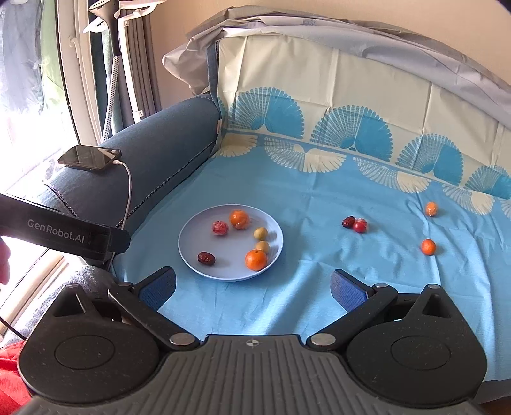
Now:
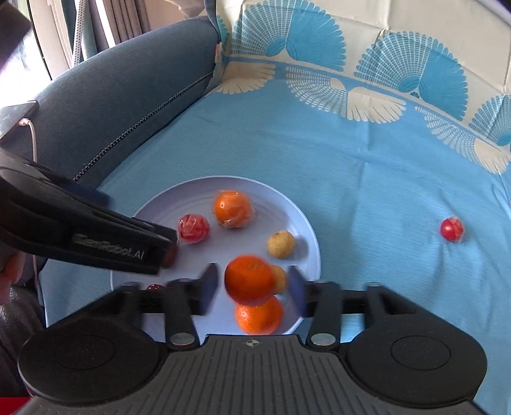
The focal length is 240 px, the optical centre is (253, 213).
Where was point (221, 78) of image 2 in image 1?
[220, 144]
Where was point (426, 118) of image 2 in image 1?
[359, 164]
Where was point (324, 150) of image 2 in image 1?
[287, 191]
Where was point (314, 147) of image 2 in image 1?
[281, 190]
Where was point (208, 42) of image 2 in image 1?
[213, 118]
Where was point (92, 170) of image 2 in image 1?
[149, 200]
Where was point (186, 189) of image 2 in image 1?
[213, 211]
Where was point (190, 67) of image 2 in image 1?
[202, 137]
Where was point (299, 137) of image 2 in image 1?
[272, 184]
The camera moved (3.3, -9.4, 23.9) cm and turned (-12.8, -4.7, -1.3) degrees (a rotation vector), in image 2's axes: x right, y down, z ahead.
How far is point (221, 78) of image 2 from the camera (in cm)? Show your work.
Match in image 1: (220, 144)
Lens distortion: too large to triangulate
Depth ≈ 50.1 cm
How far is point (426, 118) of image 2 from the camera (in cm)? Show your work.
Match in image 1: (359, 164)
Lens distortion: too large to triangulate
Depth ≈ 37.4 cm
